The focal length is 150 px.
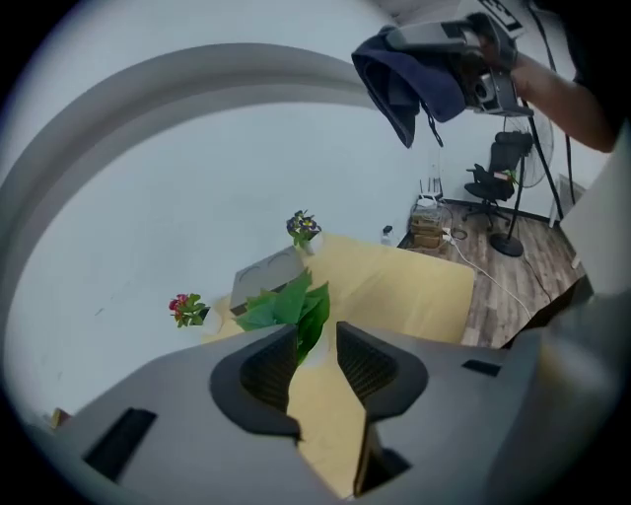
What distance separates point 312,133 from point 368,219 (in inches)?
24.14

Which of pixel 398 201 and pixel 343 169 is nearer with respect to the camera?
pixel 343 169

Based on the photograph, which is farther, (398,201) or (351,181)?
(398,201)

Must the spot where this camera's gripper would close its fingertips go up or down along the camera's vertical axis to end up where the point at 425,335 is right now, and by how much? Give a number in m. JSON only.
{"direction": "down", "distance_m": 0.097}

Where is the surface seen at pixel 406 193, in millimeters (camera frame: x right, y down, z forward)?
(883, -572, 1248)

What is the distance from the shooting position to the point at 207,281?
0.444 metres

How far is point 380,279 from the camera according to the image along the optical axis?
34.7 centimetres

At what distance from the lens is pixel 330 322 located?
0.302m

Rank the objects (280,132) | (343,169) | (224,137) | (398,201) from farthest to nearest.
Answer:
(398,201) → (343,169) → (280,132) → (224,137)

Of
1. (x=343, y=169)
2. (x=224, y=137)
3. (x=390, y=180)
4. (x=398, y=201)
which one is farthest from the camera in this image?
(x=398, y=201)

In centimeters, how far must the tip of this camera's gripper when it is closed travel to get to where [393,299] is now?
25.0

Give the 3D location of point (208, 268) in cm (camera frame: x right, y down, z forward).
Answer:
(-36.2, 5.4, 43.8)

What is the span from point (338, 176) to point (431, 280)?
0.628m

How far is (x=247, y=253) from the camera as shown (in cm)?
51.6

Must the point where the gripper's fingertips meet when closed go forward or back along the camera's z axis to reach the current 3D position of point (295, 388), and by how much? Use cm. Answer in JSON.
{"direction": "forward", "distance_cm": 9.9}

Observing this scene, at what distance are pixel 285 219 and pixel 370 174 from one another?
654 millimetres

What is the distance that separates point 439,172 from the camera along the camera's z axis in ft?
5.088

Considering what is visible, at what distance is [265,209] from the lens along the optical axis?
52.0 centimetres

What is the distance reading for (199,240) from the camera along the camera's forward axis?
40.2cm

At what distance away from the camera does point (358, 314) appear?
0.973 feet

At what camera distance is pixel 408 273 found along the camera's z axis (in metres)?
0.330

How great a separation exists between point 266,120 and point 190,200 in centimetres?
39.0

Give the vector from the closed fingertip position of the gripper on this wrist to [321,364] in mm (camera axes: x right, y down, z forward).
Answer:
(4, 152, 124)

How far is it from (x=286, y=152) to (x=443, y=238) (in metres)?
1.575

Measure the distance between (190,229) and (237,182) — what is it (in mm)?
211

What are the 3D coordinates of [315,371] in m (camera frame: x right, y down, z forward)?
(0.001, 0.214, 0.226)

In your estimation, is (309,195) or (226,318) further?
(309,195)
